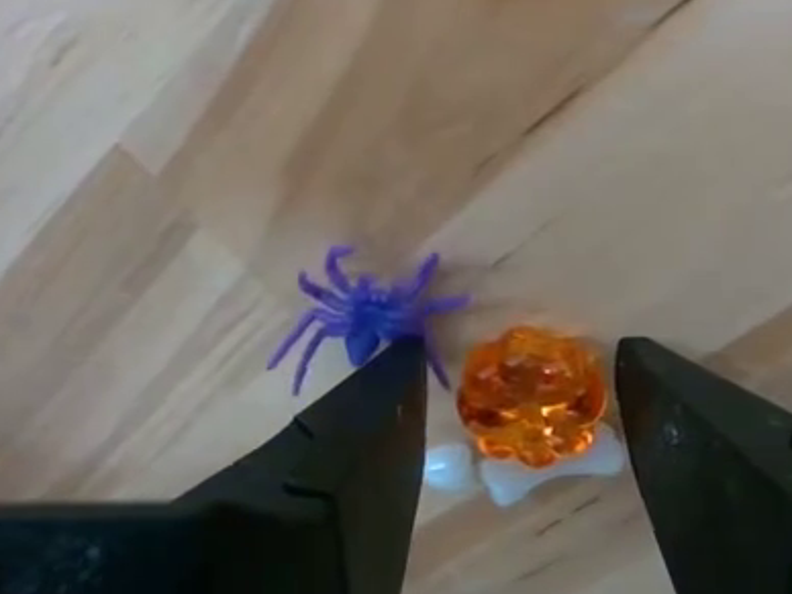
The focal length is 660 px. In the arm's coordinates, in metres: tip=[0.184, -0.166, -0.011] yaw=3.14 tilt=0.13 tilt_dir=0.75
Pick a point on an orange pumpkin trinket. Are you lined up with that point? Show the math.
Orange pumpkin trinket: pixel (529, 394)
Going straight down, the gripper lands at: (528, 366)
Error right in the picture ≈ 0.000 m
Error up in the picture ≈ -0.004 m
Picture right, in the arm's axes = (cos(yaw), sin(yaw)) = (cos(3.14), sin(3.14)) = (-1.000, 0.002)
Picture up, in the arm's axes = (-sin(yaw), cos(yaw)) = (-0.002, -1.000)
Move = error right * picture right + error up * picture up = 0.000 * (-1.000, 0.002) + (-0.004) * (-0.002, -1.000) = (0.000, 0.004) m
Goal = tip + move = (0.184, -0.166) + (0.000, 0.004) = (0.184, -0.162) m
Distance to move = sqrt(0.000^2 + 0.004^2) = 0.004 m
Lined up (within 0.02 m)? 0.004 < 0.02, so yes
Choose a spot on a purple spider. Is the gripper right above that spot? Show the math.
Purple spider: pixel (356, 315)
Going straight down, the gripper lands at: (528, 366)
Error right in the picture ≈ -0.029 m
Error up in the picture ≈ 0.006 m
Picture right, in the arm's axes = (cos(yaw), sin(yaw)) = (cos(3.14), sin(3.14)) = (-1.000, 0.002)
Picture up, in the arm's axes = (-sin(yaw), cos(yaw)) = (-0.002, -1.000)
Move = error right * picture right + error up * picture up = -0.029 * (-1.000, 0.002) + 0.006 * (-0.002, -1.000) = (0.029, -0.006) m
Goal = tip + move = (0.184, -0.166) + (0.029, -0.006) = (0.213, -0.172) m
Distance to move = sqrt(0.029^2 + (-0.006)^2) = 0.030 m
Lined up (within 0.02 m)? 0.030 >= 0.02, so no
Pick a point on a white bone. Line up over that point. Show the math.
White bone: pixel (511, 472)
Going straight down, the gripper lands at: (528, 366)
Error right in the picture ≈ -0.002 m
Error up in the picture ≈ -0.023 m
Picture right, in the arm's axes = (cos(yaw), sin(yaw)) = (cos(3.14), sin(3.14)) = (-1.000, 0.002)
Picture up, in the arm's axes = (-sin(yaw), cos(yaw)) = (-0.002, -1.000)
Move = error right * picture right + error up * picture up = -0.002 * (-1.000, 0.002) + (-0.023) * (-0.002, -1.000) = (0.002, 0.023) m
Goal = tip + move = (0.184, -0.166) + (0.002, 0.023) = (0.186, -0.143) m
Distance to move = sqrt(0.002^2 + 0.023^2) = 0.023 m
Lined up before moving (within 0.02 m)? 0.023 >= 0.02, so no
